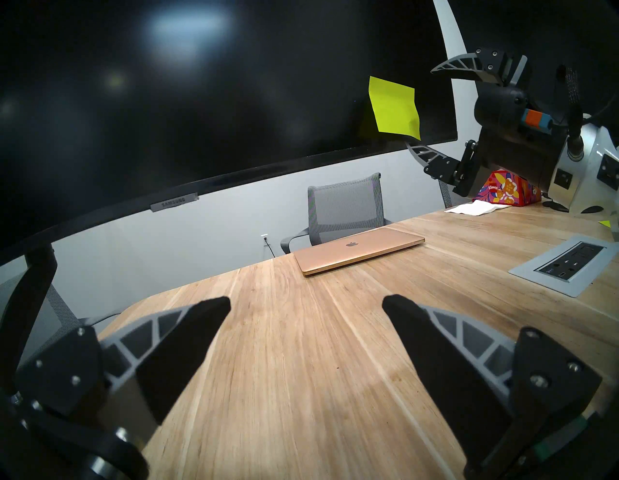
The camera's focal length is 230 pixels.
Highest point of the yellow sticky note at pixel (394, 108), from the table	0.295 metres
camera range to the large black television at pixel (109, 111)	0.177 metres
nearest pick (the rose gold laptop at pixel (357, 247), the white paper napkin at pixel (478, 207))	the rose gold laptop
